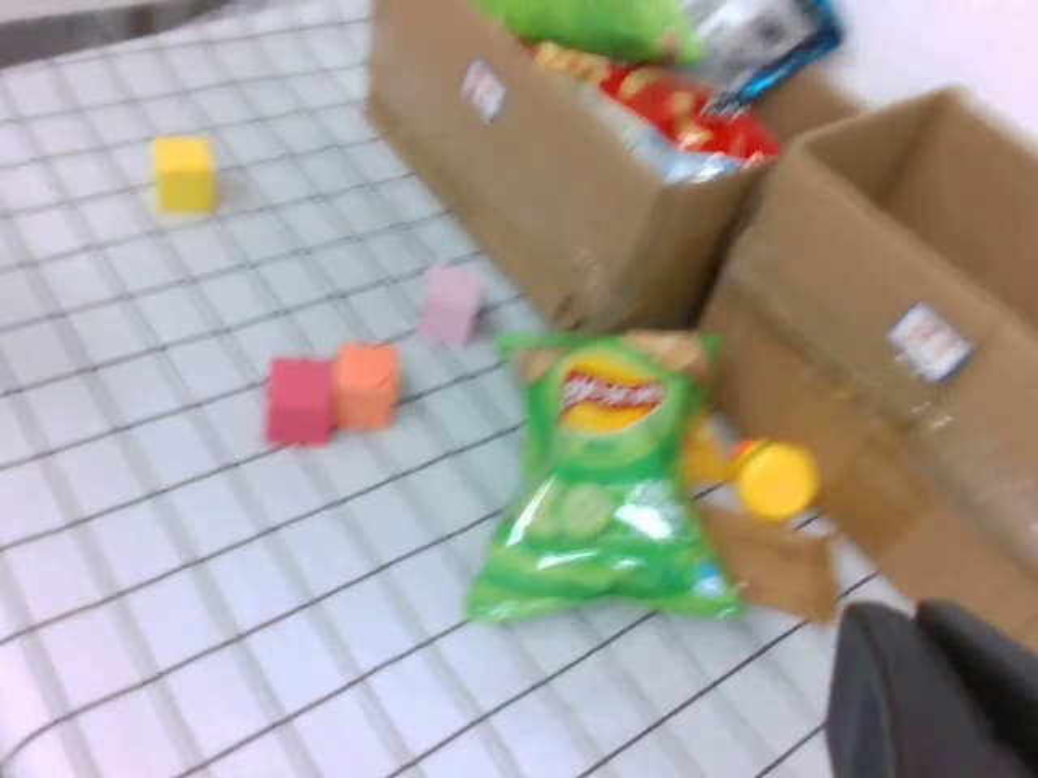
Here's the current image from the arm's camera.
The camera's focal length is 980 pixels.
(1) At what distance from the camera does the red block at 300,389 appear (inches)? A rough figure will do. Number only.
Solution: 22
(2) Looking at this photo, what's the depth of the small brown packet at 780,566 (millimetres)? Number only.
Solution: 569
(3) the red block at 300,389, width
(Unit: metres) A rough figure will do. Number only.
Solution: 0.03
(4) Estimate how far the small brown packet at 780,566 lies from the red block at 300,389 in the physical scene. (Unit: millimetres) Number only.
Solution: 291
